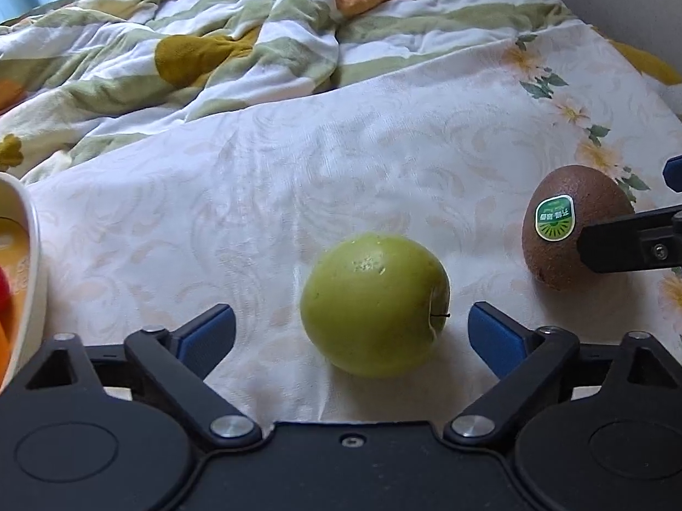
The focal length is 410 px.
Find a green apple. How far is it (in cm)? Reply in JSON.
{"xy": [374, 303], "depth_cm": 12.6}
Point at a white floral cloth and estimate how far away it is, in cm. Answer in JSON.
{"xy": [297, 172], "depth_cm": 21.1}
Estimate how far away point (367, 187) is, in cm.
20.5
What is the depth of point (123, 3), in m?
0.694
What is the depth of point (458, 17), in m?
0.631
